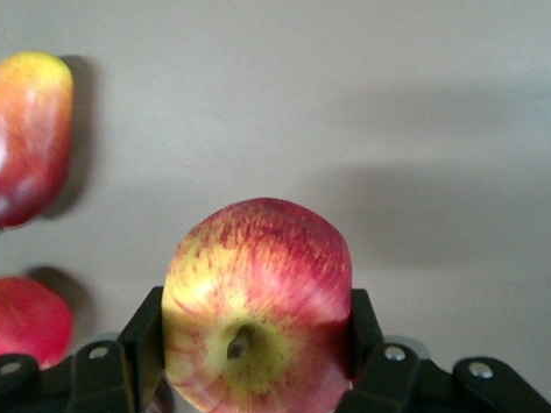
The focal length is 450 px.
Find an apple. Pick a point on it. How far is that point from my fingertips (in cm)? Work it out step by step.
Where the fingertips would meet: pixel (258, 324), depth ~ 16.4 cm
Apple: pixel (255, 300), depth ~ 12.9 cm
Ahead = object depth - fingertip depth = 12.9 - 16.4 = -3.5 cm
Right of the fingertips ~ 0.1 cm
Down from the fingertips ~ -2.0 cm
Distance = sqrt(ahead**2 + right**2 + down**2) = sqrt((-3.5)**2 + 0.1**2 + (-2.0)**2) = 4.0 cm
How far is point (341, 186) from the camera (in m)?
0.312
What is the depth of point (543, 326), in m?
0.307
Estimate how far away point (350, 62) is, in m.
0.305
